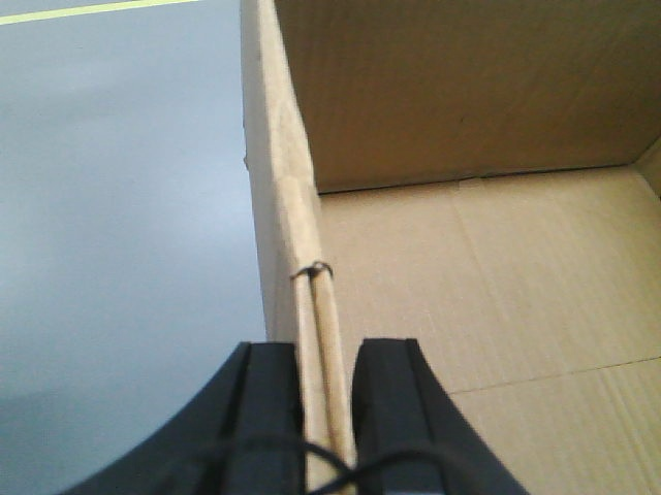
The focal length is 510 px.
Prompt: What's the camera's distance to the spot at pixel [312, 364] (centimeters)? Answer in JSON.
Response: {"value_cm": 9.2}

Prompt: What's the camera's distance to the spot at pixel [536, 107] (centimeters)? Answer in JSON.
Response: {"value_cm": 31.5}

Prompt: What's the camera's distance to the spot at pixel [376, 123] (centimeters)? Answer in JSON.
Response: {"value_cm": 30.4}

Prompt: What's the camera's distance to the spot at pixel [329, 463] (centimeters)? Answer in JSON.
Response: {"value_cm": 7.8}

